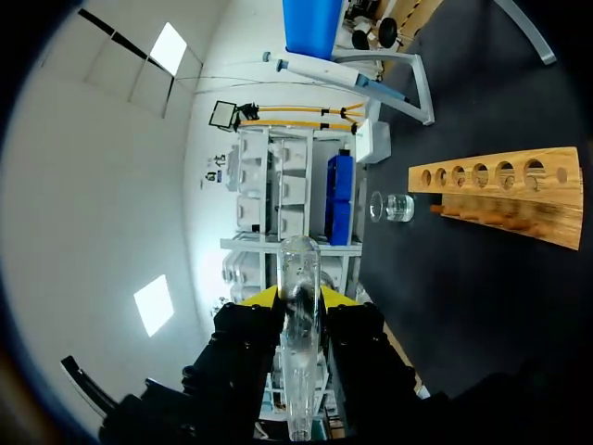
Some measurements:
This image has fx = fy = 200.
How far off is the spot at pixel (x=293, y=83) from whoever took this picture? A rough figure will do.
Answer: 7 ft
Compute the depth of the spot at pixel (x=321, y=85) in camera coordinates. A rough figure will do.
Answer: 7 ft
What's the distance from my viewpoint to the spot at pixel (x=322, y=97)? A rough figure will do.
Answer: 7 ft
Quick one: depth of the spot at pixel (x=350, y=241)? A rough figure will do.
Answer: 7 ft
